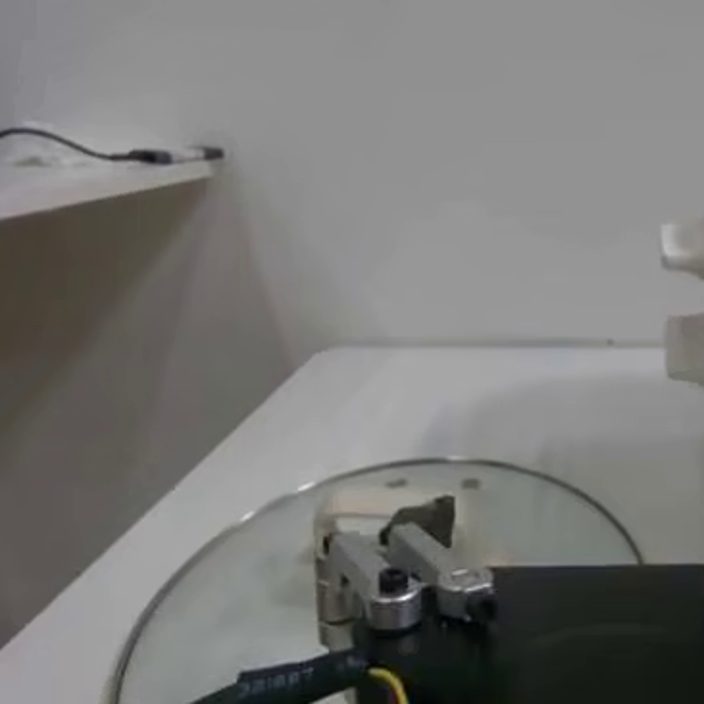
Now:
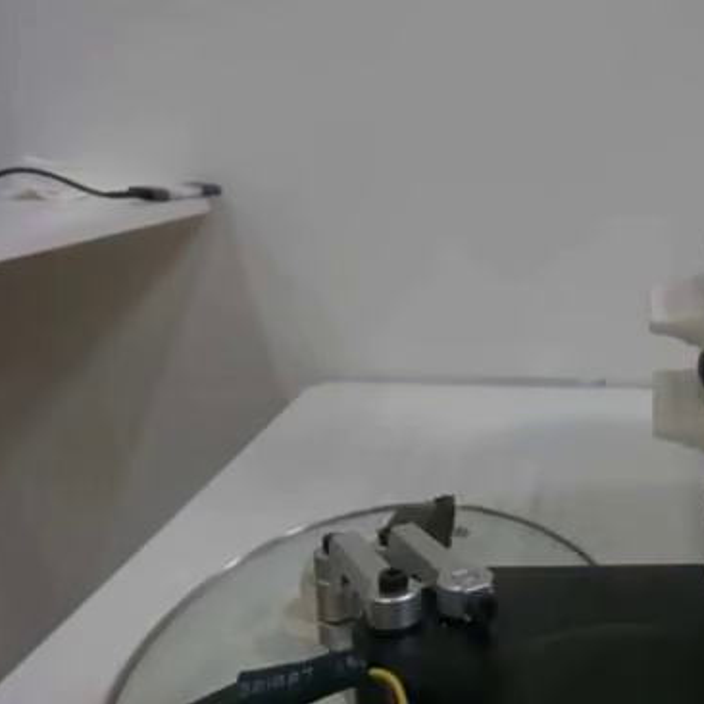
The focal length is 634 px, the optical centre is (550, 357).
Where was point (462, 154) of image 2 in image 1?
[466, 111]
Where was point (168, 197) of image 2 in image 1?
[170, 160]
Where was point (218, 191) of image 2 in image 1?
[221, 154]
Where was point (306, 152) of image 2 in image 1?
[308, 112]
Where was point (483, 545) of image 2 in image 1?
[495, 497]
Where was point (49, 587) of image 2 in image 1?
[68, 557]
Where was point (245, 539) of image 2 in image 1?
[257, 495]
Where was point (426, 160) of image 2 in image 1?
[429, 117]
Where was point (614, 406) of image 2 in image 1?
[624, 365]
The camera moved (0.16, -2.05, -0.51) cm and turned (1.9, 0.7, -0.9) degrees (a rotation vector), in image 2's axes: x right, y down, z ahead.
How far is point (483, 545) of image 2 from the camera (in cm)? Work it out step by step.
In image 1: (495, 497)
Lens distortion: small
Without the rotation = (495, 497) rotated by (-1.9, -0.7, 0.9) degrees = (484, 518)
Shift in y = 518 − 545 = -27 px
Pixels from centre = 518 − 357 = 161 px
Depth = (focal length × move down − pixels from centre × move ahead) ÷ shift = (634 × (-2.05) − 161 × (-0.51)) ÷ (-27) = (-1299.7 − (-82.11)) ÷ (-27) = -1217.59 ÷ (-27) = 45.1 cm
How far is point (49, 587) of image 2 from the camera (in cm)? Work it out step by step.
In image 1: (68, 557)
Lens distortion: too large to triangulate
Depth ≈ 88.2 cm
